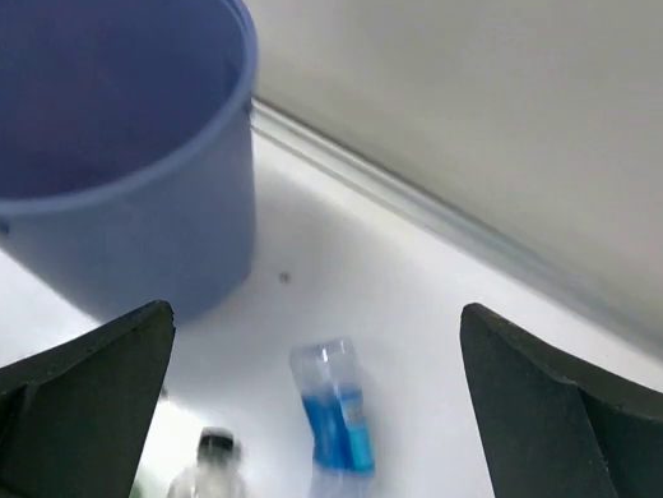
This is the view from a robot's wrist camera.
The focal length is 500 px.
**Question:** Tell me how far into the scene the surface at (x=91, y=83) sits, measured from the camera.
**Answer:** 451mm

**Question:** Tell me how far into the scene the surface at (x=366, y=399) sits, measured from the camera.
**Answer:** 487mm

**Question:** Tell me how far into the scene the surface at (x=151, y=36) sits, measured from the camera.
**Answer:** 426mm

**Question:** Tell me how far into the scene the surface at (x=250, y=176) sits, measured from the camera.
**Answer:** 402mm

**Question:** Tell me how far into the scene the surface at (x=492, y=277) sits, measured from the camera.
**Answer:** 555mm

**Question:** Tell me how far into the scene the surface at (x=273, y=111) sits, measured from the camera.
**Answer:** 661mm

